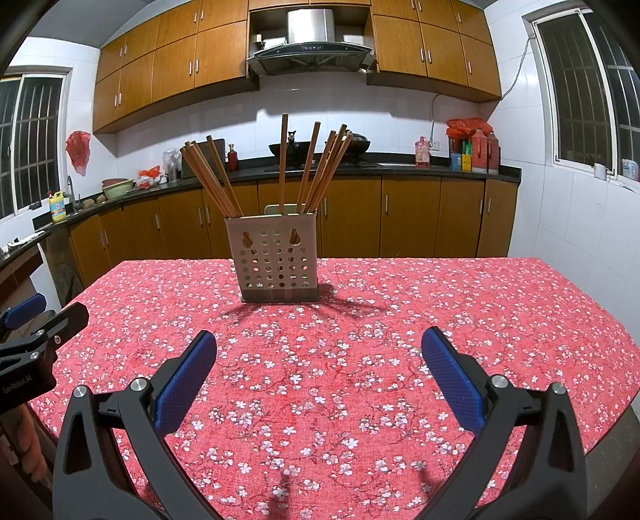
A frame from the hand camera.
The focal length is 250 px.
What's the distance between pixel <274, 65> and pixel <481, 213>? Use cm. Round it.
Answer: 185 cm.
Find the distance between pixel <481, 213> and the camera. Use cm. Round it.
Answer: 148 cm.
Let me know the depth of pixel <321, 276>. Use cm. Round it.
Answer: 47 cm.
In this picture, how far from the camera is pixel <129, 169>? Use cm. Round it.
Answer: 182 cm.
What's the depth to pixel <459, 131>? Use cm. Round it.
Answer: 160 cm.
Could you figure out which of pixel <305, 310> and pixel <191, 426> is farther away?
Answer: Pixel <305, 310>.
